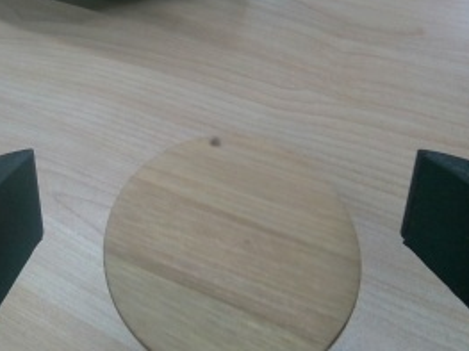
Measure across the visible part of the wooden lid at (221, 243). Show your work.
Physical size ≈ 6.4 cm
Edge pixels: (106, 243), (357, 243)
Size in pixels = 357 - 106 = 251 px
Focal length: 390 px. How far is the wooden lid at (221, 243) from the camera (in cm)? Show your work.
Distance from the camera = focal length · physical size / size in pixels = 390 · 6.4 / 251 = 9.9 cm
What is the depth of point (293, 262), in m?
0.096
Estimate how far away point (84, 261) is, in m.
0.180
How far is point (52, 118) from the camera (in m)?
0.234
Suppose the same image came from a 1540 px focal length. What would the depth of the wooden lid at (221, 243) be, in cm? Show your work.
Distance from the camera = focal length · physical size / size in pixels = 1540 · 6.4 / 251 = 39.3 cm
